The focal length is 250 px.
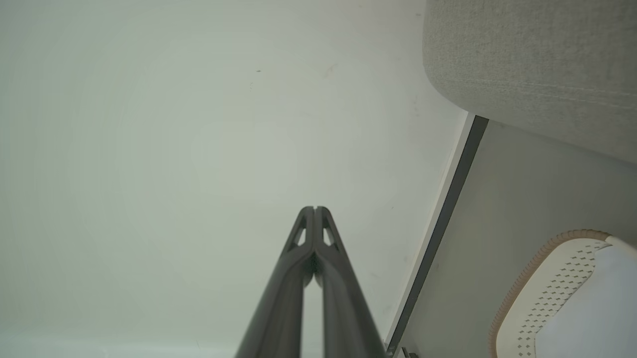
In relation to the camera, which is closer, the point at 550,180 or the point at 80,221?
the point at 550,180

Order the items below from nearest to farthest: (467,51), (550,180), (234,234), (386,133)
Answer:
1. (467,51)
2. (550,180)
3. (386,133)
4. (234,234)

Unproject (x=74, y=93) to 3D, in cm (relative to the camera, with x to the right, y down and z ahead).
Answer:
(-56.7, -24.4, 53.0)

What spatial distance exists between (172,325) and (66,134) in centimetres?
74.7

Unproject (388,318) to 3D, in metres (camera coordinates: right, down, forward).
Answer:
(0.289, 0.498, 0.993)

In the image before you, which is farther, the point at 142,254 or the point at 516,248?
the point at 142,254

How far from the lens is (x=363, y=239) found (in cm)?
79.2

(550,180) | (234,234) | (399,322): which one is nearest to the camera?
(550,180)

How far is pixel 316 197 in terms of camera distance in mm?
709

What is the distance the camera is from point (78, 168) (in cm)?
61.1

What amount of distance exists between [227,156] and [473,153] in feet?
2.219

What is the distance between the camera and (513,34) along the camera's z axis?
182 millimetres

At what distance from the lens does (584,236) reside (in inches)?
11.12

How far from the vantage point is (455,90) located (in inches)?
11.78

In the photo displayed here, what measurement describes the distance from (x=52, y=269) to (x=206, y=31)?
35.76 inches

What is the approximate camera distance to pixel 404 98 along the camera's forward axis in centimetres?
59.9

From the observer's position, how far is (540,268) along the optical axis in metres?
0.352

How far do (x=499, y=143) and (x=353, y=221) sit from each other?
438mm

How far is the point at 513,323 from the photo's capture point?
400 millimetres

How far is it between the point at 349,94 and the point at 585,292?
578mm

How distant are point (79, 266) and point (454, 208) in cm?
122.7

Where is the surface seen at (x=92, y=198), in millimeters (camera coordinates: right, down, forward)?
(-630, 0, 653)

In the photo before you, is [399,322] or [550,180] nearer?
[550,180]
